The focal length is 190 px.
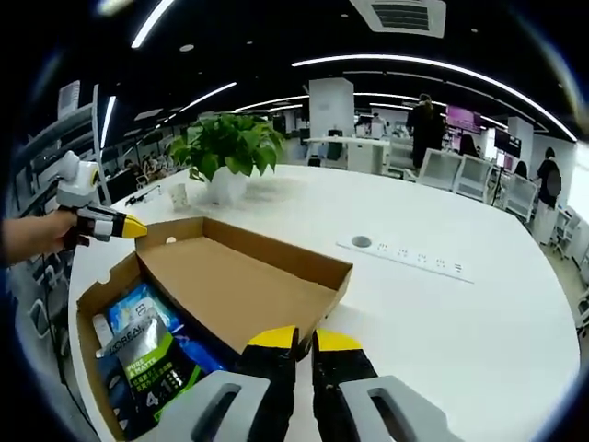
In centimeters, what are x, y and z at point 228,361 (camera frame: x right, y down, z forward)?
(-6.7, 11.2, 14.0)

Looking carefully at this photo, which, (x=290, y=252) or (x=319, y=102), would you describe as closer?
(x=290, y=252)

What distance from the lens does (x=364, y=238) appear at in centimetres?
39.7

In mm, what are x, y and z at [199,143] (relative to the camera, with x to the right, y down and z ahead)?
(-289, -260, 440)

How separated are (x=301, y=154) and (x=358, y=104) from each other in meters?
2.870

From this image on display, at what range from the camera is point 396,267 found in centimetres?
31.3

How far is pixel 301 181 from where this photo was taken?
2.484 ft

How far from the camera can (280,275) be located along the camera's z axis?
237 millimetres

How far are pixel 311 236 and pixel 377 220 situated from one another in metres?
0.180

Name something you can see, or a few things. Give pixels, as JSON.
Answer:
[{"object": "packets", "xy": [147, 354]}]

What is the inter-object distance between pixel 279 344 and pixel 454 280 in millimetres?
337

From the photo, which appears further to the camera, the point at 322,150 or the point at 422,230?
the point at 322,150

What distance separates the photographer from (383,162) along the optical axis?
279.3cm

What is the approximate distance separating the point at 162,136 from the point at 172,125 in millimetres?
472

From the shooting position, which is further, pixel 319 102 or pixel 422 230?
pixel 319 102

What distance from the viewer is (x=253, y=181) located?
80.4 centimetres

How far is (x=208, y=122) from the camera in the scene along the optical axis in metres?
0.402

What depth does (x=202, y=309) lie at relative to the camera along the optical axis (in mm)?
153
